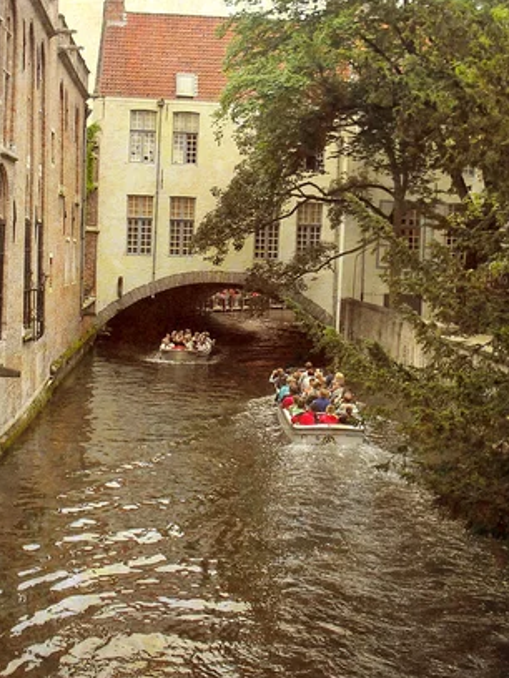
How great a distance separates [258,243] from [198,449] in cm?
1633

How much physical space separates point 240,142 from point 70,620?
1992 centimetres

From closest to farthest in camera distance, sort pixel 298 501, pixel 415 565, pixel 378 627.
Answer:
1. pixel 378 627
2. pixel 415 565
3. pixel 298 501

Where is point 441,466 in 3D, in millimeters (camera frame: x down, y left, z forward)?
(988, -1454, 8035)

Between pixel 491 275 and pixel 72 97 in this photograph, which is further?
pixel 72 97

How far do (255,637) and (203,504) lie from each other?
189 inches

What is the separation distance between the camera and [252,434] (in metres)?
19.8

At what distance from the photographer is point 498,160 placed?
7.70 meters

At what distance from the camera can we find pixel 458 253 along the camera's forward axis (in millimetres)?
8675

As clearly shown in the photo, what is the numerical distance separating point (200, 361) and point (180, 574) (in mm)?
20976

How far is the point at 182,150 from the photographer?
110 ft

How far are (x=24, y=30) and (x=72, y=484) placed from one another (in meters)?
8.50

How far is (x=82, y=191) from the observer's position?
3123 cm

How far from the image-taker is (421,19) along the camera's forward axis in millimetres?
9587

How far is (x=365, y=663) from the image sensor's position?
8.99 meters

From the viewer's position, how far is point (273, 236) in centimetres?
3376

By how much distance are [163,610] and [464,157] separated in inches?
207

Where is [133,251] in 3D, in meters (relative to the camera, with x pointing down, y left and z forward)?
(-2.90, 4.01, 33.51)

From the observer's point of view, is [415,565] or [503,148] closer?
[503,148]

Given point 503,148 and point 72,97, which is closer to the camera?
point 503,148

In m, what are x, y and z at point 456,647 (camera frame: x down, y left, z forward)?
(2.80, -1.83, 9.44)

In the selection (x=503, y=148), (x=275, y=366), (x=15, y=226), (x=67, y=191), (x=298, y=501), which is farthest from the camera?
(x=275, y=366)

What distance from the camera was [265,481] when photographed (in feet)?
51.8
